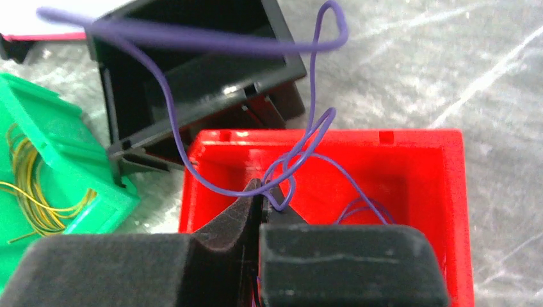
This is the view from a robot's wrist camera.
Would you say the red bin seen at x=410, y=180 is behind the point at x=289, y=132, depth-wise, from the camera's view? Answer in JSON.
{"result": true}
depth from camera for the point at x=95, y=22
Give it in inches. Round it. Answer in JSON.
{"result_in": 8}
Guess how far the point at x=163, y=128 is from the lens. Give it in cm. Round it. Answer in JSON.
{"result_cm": 17}
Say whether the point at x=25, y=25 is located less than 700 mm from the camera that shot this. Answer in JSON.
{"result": true}
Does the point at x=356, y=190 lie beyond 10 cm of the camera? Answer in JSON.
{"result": true}
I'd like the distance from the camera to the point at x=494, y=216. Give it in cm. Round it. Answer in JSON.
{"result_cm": 19}
